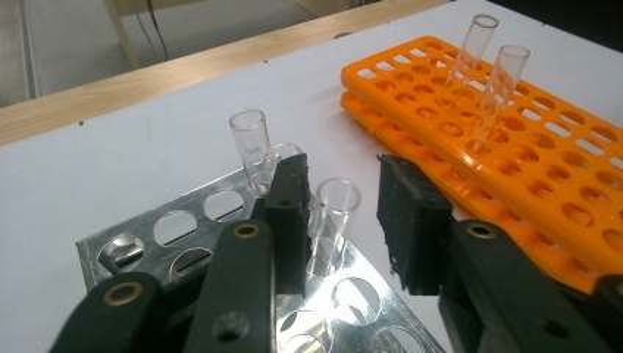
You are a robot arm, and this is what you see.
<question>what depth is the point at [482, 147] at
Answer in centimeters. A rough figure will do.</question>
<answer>22</answer>
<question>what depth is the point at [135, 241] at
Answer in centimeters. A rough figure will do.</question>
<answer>14</answer>
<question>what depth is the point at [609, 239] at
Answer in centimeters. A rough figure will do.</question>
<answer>18</answer>
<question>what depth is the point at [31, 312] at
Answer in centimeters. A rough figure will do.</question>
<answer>18</answer>
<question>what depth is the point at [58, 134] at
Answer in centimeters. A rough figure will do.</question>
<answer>29</answer>
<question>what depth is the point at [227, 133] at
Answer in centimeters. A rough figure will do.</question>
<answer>29</answer>
